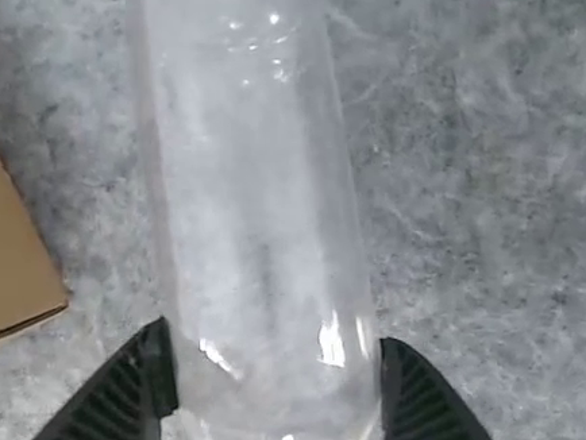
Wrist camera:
Q: Please compare point (54, 266) and point (357, 119) and say which is nearer to the camera.
A: point (357, 119)
Q: Please compare point (20, 265) and point (531, 62) and say which is nearer to the camera.
A: point (531, 62)
Q: What's the camera depth reading for point (455, 186) (millimeters)? Leave out the unit.
A: 150
Q: Point (374, 112) is how far from the camera (millimeters)? Leave out the unit.
A: 153
Q: Estimate the distance that separates point (455, 186) and point (531, 62). Measure in millimeters. Leave out the unit.
A: 33
